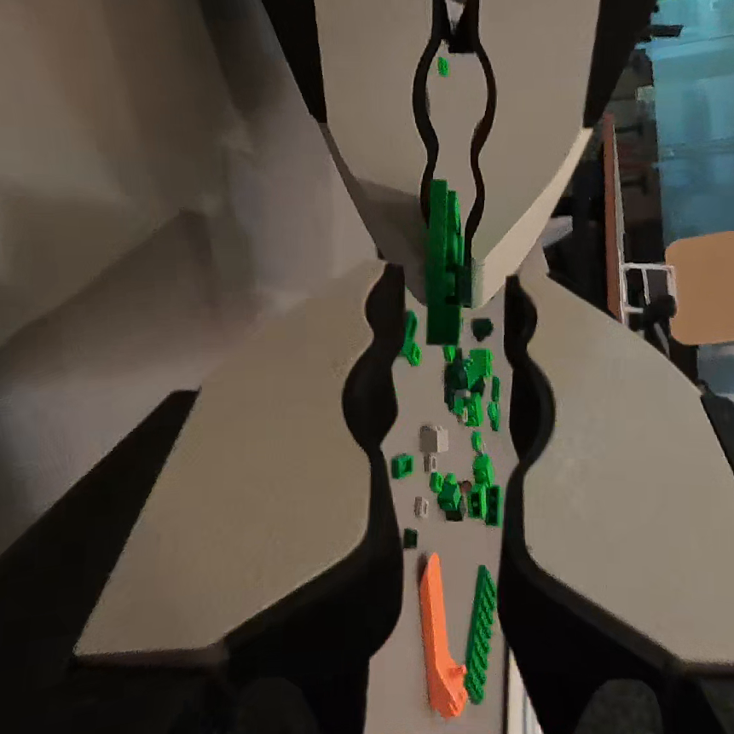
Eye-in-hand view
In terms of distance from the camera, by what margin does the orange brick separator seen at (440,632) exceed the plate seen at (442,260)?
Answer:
Approximately 17.2 centimetres.
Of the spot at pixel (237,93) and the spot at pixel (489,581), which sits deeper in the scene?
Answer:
The spot at pixel (489,581) is further.
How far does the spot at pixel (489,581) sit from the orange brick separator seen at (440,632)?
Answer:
Looks like 10.3 centimetres.
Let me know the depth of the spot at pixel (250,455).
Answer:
Roughly 8.7 centimetres from the viewpoint.
